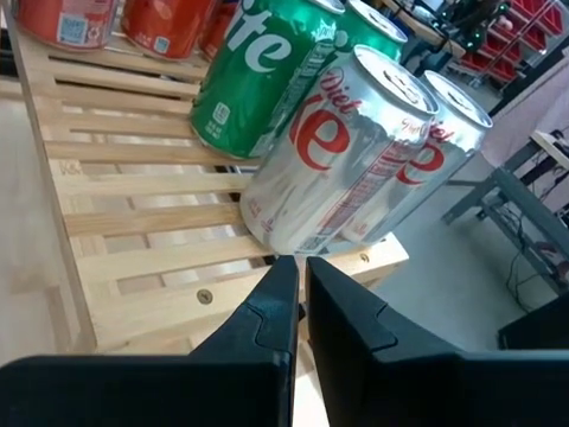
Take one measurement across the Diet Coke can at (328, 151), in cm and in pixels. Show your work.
Actual size: about 6.1 cm
Edge pixels: (293, 116), (372, 194)
Size in pixels = sqrt((372 - 293)^2 + (194 - 116)^2) = 111 px
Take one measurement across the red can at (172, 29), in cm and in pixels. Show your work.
Actual size: about 6.4 cm
Edge pixels: (123, 29), (202, 29)
Size in pixels = 202 - 123 = 79 px
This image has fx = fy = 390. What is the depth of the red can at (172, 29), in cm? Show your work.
Distance from the camera = focal length * actual size / size in pixels = 390 * 6.4 / 79 = 31.6 cm
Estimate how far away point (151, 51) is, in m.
0.319
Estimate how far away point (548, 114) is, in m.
3.984
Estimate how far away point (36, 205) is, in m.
0.373
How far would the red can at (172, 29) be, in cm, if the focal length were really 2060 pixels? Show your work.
Distance from the camera = focal length * actual size / size in pixels = 2060 * 6.4 / 79 = 166.9 cm
